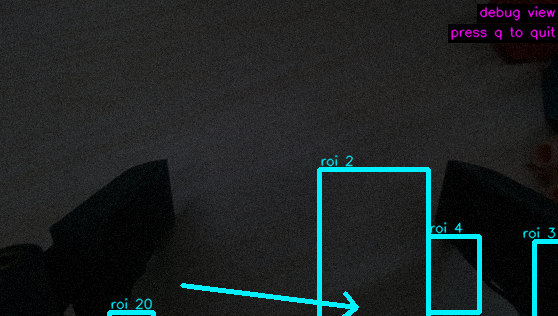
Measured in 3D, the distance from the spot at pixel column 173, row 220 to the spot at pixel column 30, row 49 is 12.0cm.
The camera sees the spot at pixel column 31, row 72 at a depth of 13.1cm.
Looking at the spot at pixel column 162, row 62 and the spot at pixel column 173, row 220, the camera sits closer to the spot at pixel column 173, row 220.
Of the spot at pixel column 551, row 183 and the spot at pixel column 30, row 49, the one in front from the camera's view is the spot at pixel column 551, row 183.
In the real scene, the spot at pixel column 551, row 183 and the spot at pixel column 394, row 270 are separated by 6.5cm, point to point.
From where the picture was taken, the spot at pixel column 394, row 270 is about 9.0cm away.
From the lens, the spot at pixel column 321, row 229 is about 9.6cm away.
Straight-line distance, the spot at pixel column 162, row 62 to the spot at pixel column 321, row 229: 10.4cm.
